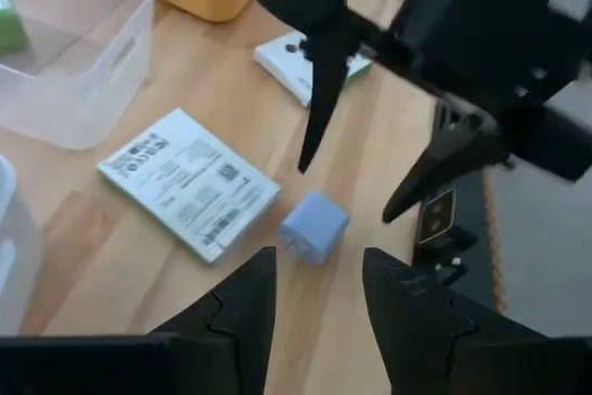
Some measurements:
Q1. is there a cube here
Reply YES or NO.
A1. YES

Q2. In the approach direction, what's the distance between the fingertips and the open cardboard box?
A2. This photo doesn't show any open cardboard box.

